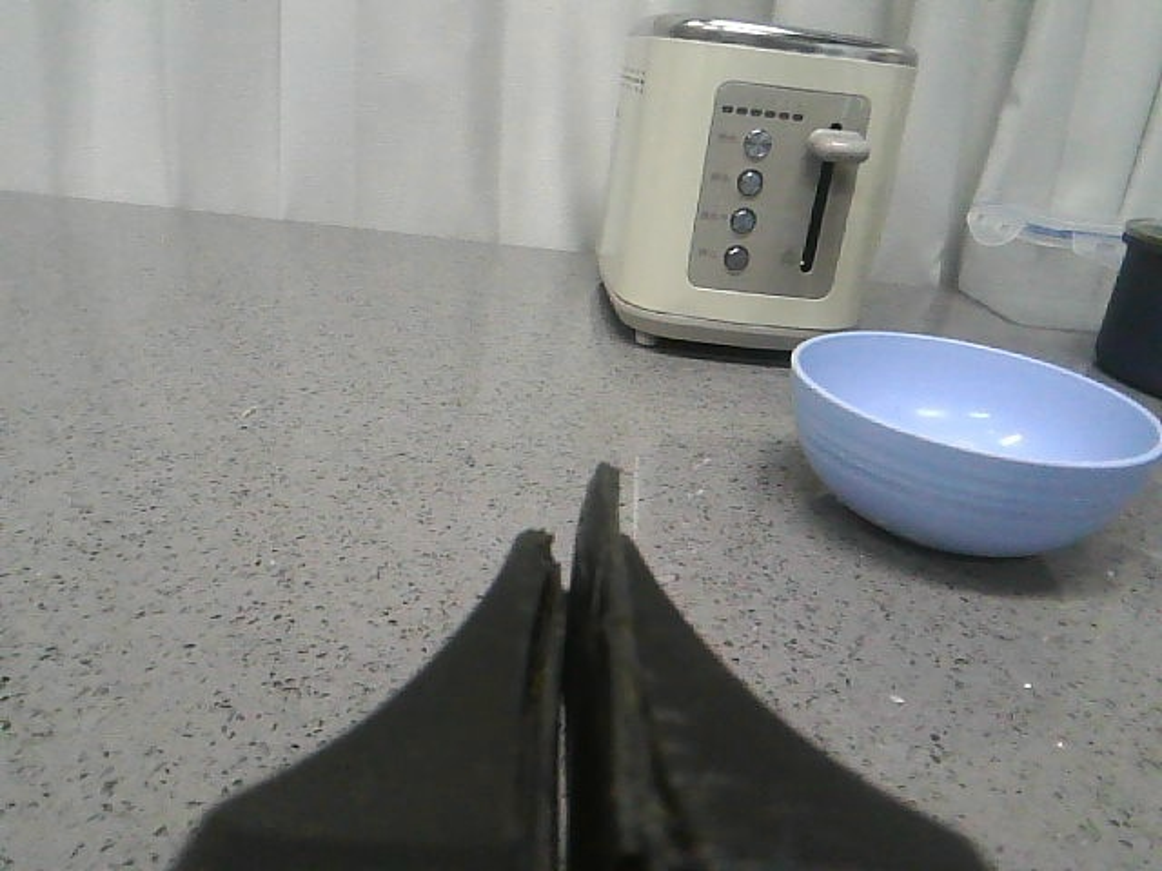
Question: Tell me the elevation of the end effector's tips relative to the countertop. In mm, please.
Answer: I'd estimate 90 millimetres.

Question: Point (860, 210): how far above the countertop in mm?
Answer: It's 93 millimetres up.

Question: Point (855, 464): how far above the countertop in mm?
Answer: Its height is 35 millimetres.

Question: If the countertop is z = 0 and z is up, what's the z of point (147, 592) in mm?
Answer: Its height is 0 millimetres.

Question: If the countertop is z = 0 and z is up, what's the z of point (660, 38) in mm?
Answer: Its height is 168 millimetres.

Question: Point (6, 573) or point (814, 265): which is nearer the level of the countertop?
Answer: It's point (6, 573).

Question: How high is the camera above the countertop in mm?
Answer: It's 164 millimetres up.

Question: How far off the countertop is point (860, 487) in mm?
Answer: Its height is 27 millimetres.

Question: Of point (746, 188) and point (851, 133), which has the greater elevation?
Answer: Point (851, 133) is higher.

